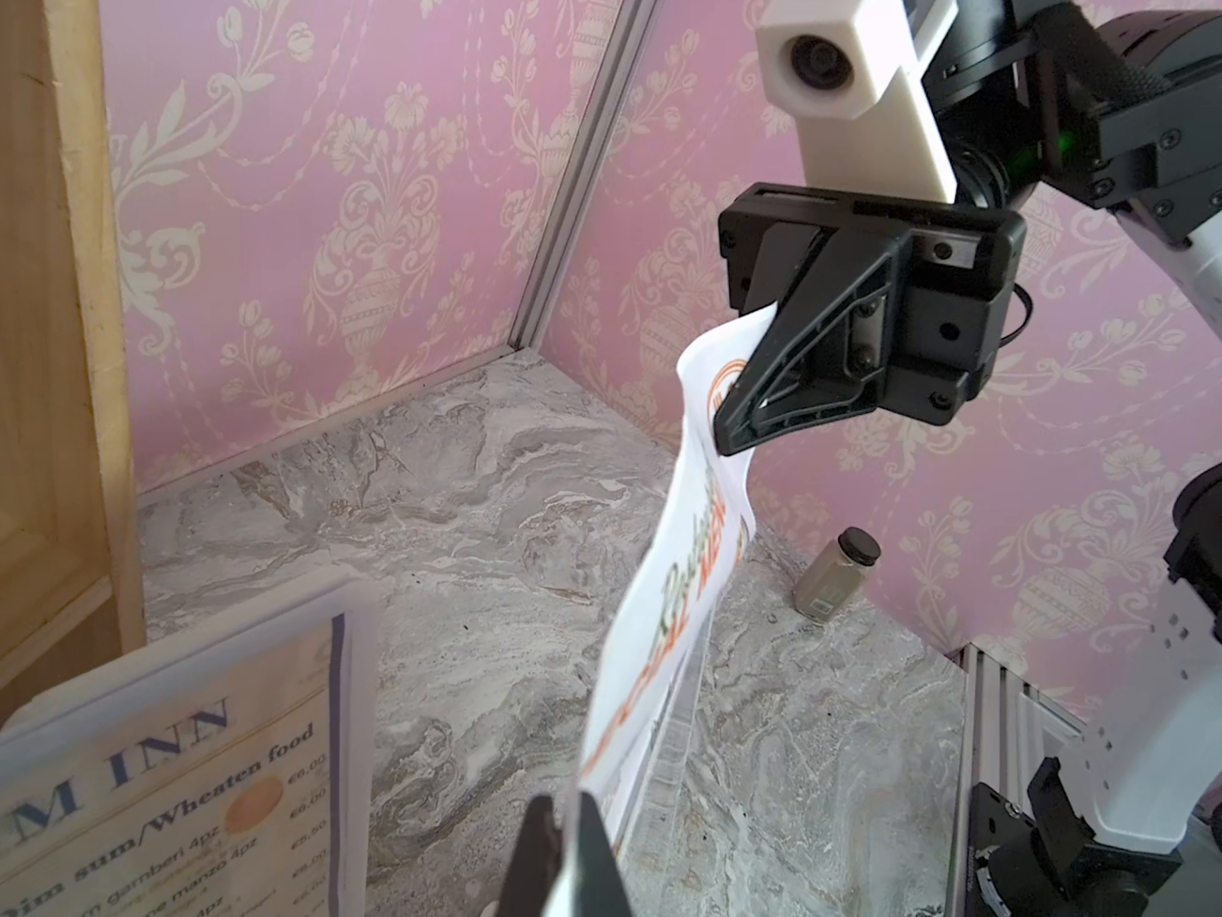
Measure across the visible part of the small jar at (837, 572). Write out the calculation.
True size: about 11.6 cm
Edge pixels: (798, 612), (873, 537)
Apparent size = sqrt((873 - 798)^2 + (612 - 537)^2) = 106 px
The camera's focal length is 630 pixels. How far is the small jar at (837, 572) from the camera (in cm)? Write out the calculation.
Distance from the camera = focal length * true size / apparent size = 630 * 11.6 / 106 = 68.9 cm
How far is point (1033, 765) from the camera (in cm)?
68.5
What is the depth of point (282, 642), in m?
0.181
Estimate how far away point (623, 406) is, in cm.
96.0
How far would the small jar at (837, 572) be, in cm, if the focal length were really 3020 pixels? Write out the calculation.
Distance from the camera = focal length * true size / apparent size = 3020 * 11.6 / 106 = 330.5 cm
